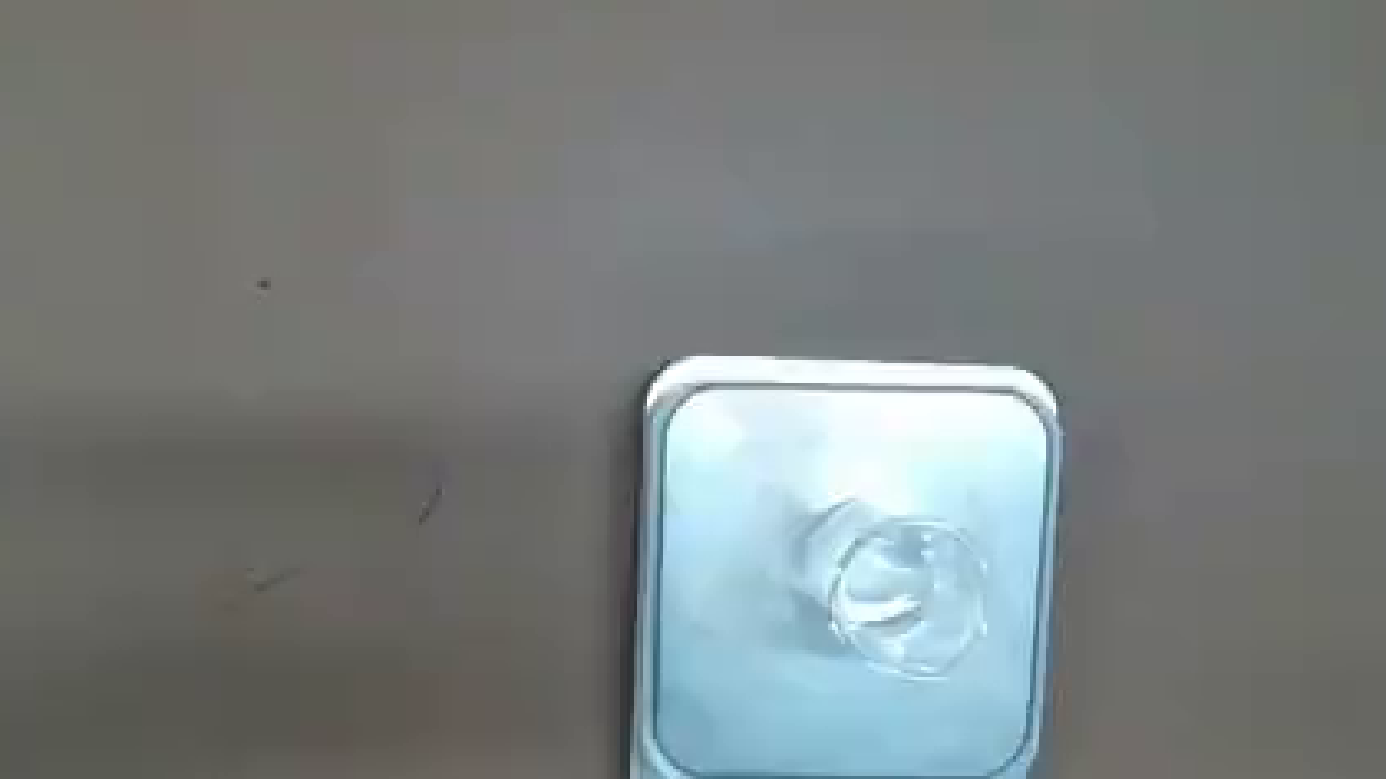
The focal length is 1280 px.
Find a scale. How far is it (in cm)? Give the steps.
Pixel: (846, 516)
Endpoints: (639, 627), (1045, 643)
Size in pixels = √((1045 - 639)² + (643 - 627)²) = 406 px
True size ≈ 14.3 cm
Distance = focal length · true size / size in pixels = 1280 · 14.3 / 406 = 45.1 cm
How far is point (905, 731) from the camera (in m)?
0.46
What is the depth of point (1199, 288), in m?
0.46
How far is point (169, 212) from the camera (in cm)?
45.5
